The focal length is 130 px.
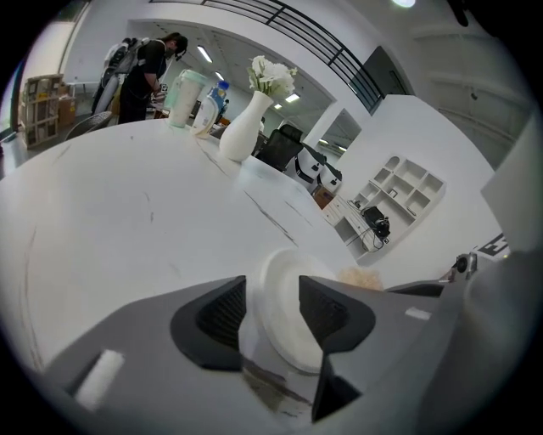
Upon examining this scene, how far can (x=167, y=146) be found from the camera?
0.711 feet

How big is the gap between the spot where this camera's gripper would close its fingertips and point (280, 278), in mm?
37

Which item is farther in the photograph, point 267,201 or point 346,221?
point 346,221

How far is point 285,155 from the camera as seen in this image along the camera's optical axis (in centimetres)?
170.7

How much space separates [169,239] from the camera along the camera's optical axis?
0.102 metres

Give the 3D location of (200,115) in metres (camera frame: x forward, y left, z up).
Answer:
(0.312, 0.221, 0.314)

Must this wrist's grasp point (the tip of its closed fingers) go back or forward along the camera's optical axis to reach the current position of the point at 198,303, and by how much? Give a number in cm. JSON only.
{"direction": "back", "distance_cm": 5.0}

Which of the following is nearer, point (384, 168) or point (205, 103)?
point (205, 103)

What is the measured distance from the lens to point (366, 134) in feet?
7.503

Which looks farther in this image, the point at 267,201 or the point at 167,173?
the point at 267,201

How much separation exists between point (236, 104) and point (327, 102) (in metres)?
3.902

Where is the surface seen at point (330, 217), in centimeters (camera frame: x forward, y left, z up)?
(192.7, -94.6, -3.6)

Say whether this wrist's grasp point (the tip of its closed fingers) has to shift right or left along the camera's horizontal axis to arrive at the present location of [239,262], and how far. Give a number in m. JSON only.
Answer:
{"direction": "left", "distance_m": 0.042}

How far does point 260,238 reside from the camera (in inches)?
7.09

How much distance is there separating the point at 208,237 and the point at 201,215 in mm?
34

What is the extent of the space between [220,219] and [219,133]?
2.490ft

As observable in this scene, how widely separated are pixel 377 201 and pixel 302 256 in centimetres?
233.7

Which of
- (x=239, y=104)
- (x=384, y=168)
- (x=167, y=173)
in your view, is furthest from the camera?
(x=239, y=104)

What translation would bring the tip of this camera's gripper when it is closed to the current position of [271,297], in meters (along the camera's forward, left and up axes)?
(0.006, 0.008, -0.031)

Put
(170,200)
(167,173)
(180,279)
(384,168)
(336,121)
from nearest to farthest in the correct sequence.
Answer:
(180,279), (170,200), (167,173), (384,168), (336,121)

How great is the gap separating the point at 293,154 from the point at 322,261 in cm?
180.7

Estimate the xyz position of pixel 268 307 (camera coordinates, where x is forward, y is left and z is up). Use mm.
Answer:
(107, 2, -89)

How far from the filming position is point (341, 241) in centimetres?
37.0

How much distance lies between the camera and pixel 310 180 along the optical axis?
7.441 feet

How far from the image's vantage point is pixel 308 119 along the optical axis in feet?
13.064

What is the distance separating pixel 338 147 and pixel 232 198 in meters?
5.445

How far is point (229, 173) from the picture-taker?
280 mm
